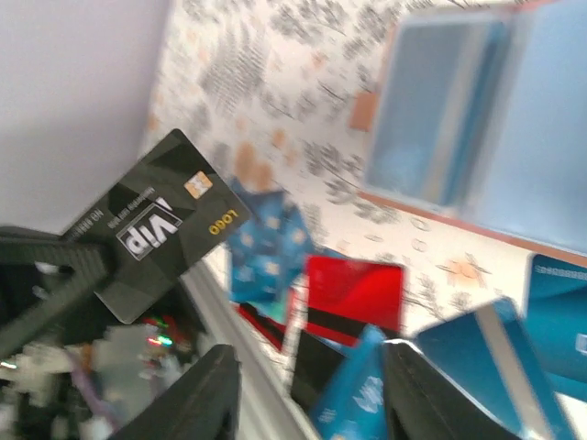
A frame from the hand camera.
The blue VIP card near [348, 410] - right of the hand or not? yes
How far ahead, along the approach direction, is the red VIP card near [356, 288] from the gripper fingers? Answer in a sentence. It's 5.2 inches.
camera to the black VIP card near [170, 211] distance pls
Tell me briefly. About 7.2 inches from the camera.
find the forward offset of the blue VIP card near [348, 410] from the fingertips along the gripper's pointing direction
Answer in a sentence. I'd say 3.8 inches.
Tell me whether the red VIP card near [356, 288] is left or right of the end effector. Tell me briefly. Right for the red VIP card near [356, 288].
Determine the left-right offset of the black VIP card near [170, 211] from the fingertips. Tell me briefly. Just about 2.7 inches left.
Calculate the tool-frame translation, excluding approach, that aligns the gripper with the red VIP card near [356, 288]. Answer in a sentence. You'd move 1.0 inches right and 2.7 inches down.
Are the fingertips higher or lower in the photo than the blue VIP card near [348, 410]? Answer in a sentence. In the photo, the fingertips appear higher than the blue VIP card near [348, 410].
